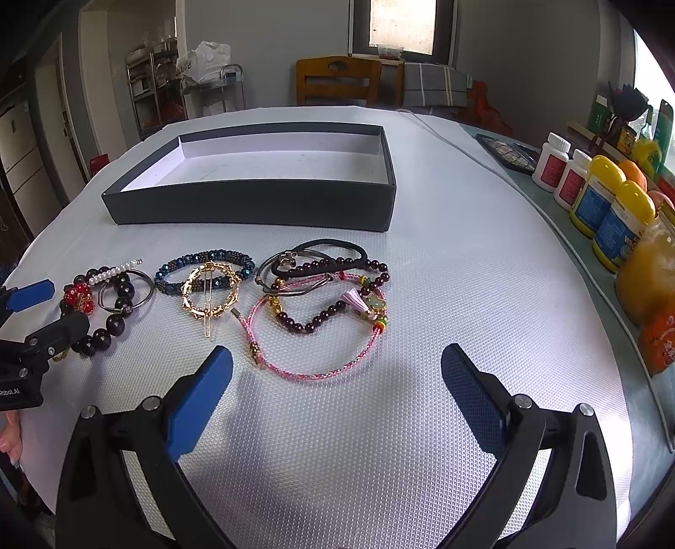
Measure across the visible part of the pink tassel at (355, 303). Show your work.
Physical size ~ 1.5 cm
Edges: (347, 291), (362, 313)
Size in pixels = sqrt((362 - 347)**2 + (313 - 291)**2) = 27 px
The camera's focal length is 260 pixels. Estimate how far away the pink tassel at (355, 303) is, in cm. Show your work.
Distance = focal length * physical size / size in pixels = 260 * 1.5 / 27 = 14.4 cm
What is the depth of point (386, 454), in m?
0.095
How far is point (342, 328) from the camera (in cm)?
14.1
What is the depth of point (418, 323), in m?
0.143
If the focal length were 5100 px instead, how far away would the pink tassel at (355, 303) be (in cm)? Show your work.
Distance = focal length * physical size / size in pixels = 5100 * 1.5 / 27 = 283.3 cm
